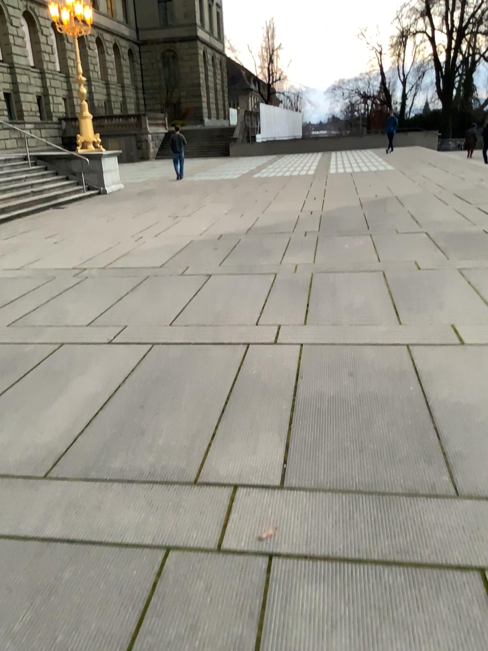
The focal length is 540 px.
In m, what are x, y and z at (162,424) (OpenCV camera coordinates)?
(-0.44, 0.58, 2.96)

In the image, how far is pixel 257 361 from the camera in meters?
3.70

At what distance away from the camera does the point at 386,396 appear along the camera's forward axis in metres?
3.13

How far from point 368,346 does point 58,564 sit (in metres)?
2.52

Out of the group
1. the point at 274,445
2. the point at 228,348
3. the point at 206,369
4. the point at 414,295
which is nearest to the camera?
the point at 274,445

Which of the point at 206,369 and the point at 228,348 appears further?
the point at 228,348

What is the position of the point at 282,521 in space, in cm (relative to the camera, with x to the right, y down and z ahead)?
(16, 82, 217)

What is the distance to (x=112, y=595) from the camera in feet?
6.11

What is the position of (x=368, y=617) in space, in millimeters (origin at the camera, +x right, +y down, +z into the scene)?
(402, 958, 1725)

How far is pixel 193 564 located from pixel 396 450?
1.15m

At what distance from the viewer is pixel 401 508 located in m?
2.21

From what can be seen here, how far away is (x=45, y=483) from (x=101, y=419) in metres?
0.58

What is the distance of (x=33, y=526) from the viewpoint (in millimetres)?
2225

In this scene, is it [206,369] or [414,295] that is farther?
[414,295]

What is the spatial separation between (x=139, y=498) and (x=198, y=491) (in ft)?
0.85

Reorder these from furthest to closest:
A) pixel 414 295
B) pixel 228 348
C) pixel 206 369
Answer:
pixel 414 295
pixel 228 348
pixel 206 369

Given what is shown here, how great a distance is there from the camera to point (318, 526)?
7.00 ft

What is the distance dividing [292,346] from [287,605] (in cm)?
226

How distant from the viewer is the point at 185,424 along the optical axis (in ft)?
9.66

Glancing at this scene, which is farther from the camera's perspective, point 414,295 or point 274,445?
point 414,295

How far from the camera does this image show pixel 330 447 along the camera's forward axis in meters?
2.66

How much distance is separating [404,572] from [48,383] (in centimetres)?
253

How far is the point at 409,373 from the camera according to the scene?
3389 mm
